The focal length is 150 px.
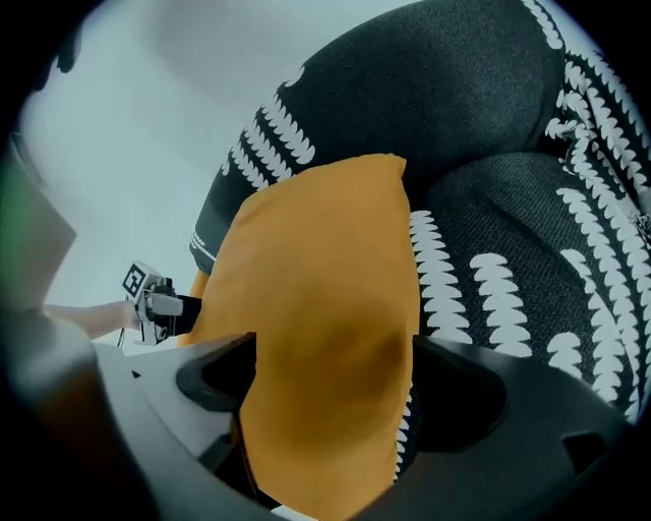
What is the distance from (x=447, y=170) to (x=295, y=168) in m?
0.285

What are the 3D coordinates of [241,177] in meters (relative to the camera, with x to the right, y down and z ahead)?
(-0.208, -0.198, 0.319)

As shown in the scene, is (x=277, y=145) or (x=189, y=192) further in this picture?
(x=189, y=192)

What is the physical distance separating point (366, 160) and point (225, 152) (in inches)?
14.98

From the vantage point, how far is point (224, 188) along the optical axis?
0.360 metres

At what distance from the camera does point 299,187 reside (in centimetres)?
18.9

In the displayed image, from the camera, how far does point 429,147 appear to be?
0.629ft

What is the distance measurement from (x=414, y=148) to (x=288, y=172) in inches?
9.44

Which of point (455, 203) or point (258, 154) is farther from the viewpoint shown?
point (258, 154)

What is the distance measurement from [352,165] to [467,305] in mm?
222

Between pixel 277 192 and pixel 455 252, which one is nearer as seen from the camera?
pixel 455 252

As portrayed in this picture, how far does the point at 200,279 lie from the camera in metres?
0.768

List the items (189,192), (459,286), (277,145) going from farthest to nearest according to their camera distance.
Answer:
(189,192) → (277,145) → (459,286)

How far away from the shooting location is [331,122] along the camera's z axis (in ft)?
0.671

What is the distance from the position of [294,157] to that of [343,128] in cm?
10.6

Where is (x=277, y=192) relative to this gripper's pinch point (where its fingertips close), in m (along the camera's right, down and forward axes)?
(-0.066, -0.150, 0.101)

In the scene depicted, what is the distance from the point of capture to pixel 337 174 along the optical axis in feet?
0.605

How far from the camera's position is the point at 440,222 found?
0.643ft

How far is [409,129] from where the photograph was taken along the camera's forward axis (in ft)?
0.600

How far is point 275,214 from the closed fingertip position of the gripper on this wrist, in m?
0.150

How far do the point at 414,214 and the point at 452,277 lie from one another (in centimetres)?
12.5

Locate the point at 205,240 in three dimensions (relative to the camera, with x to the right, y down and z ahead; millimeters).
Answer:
(-536, -82, 574)

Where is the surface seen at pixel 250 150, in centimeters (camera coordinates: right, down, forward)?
(-16.3, -23.2, 26.6)

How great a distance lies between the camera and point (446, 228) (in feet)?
0.613

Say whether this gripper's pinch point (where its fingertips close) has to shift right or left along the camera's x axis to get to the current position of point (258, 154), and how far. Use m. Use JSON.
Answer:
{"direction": "left", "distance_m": 0.136}

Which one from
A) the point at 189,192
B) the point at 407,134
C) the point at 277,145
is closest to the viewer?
the point at 407,134
